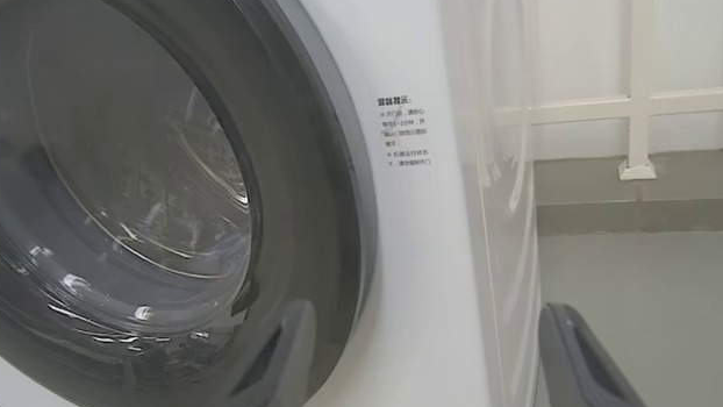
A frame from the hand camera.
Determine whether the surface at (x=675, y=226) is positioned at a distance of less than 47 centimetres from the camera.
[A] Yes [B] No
[B]
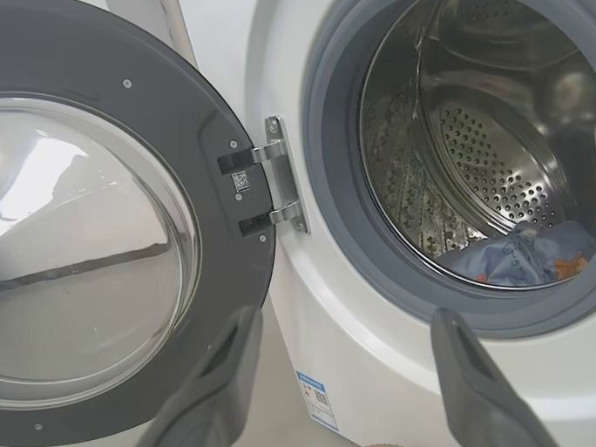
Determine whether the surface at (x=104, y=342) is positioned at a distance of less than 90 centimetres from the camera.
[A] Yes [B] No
[A]
